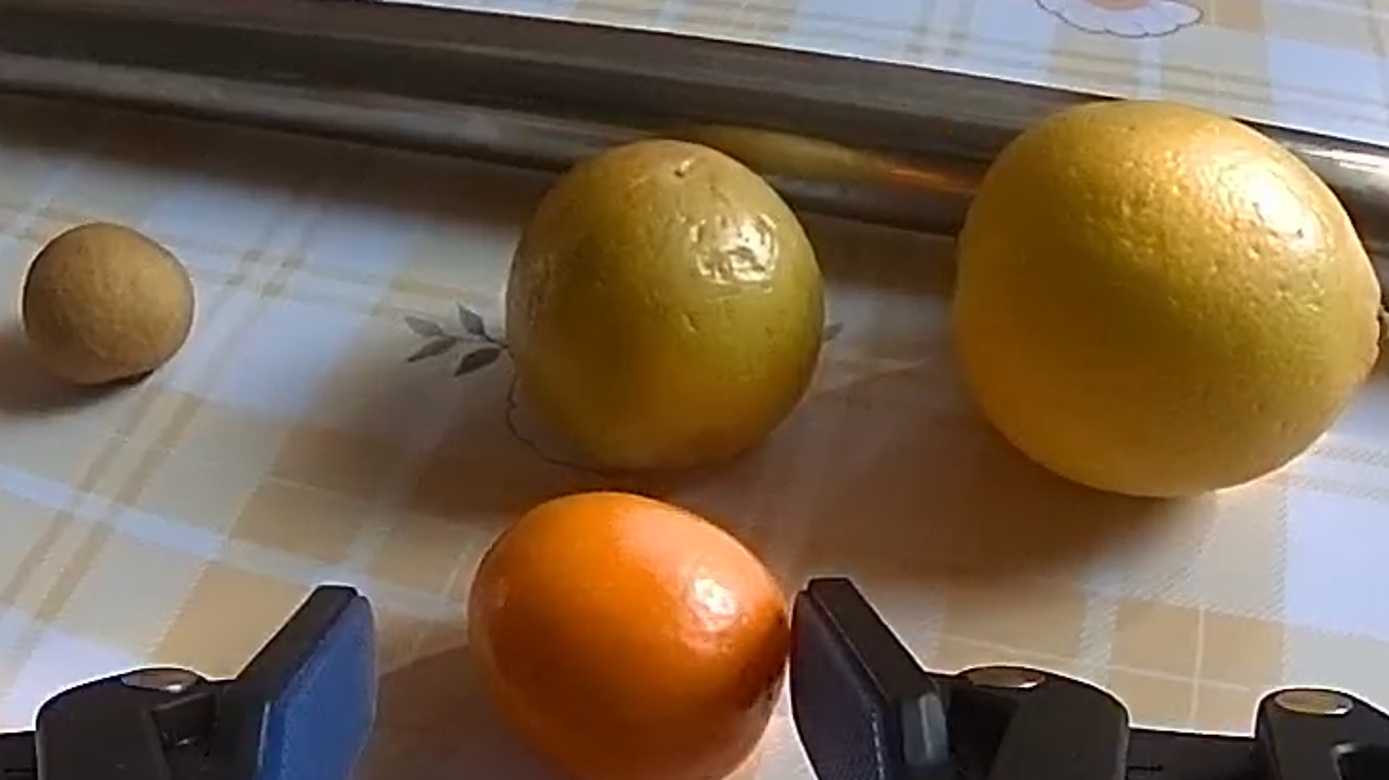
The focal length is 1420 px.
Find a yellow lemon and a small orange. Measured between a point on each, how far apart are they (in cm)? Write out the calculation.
Yellow lemon: pixel (1164, 313), depth ~ 17.0 cm
Small orange: pixel (627, 629), depth ~ 15.8 cm
Difference across the image ~ 7.8 cm
Depth difference = 17.0 - 15.8 = 1.2 cm
Distance = sqrt(difference across the image**2 + depth difference**2) = sqrt(7.8**2 + 1.2**2) = 7.9 cm
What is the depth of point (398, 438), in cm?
22.1
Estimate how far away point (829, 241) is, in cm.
24.4
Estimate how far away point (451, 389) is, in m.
0.228
